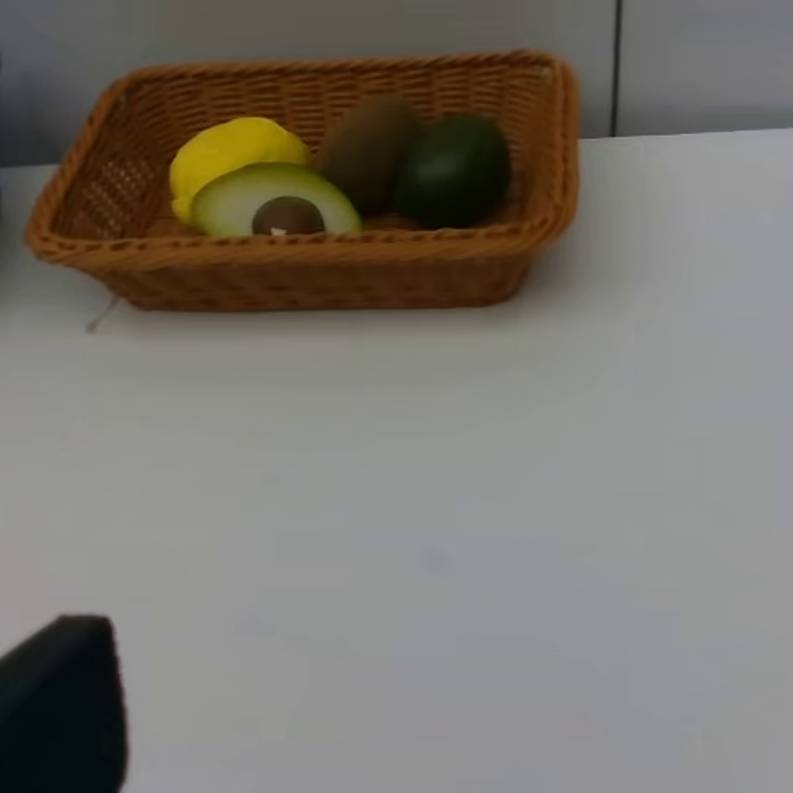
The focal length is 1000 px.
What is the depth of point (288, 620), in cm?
43.5
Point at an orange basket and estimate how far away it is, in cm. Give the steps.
Location: (304, 273)
Edges: (38, 198), (578, 175)
Apparent span = √((578 − 38)² + (198 − 175)²) = 540 px
Physical span ≈ 28.8 cm
Distance from the camera = focal length × physical span ÷ apparent span = 1000 × 28.8 ÷ 540 = 53.3 cm
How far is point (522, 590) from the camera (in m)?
0.436
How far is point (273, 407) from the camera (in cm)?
52.0
